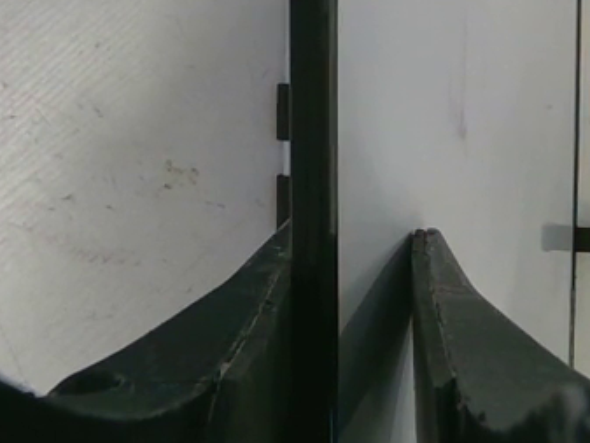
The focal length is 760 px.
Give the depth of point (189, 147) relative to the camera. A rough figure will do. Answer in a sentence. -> From where the picture was taken, point (189, 147) is about 341mm away.
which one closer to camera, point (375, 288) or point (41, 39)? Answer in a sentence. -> Measured from the camera, the closer of point (375, 288) and point (41, 39) is point (375, 288).
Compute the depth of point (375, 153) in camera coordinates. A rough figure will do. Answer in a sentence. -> Point (375, 153) sits 132mm from the camera.
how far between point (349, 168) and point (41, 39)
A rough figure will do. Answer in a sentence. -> Point (41, 39) lies at a distance from point (349, 168) of about 238mm.
